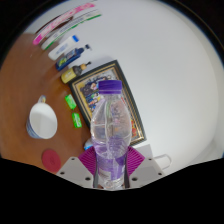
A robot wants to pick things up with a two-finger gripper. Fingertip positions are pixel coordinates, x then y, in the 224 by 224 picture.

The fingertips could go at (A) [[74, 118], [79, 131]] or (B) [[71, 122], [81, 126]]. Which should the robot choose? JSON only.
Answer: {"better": "B", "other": "finger_hits_object"}

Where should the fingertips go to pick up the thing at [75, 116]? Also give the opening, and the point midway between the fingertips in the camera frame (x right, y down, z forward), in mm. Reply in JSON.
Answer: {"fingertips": [[72, 113], [76, 128]], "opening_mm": 90, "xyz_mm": [-212, 52, 447]}

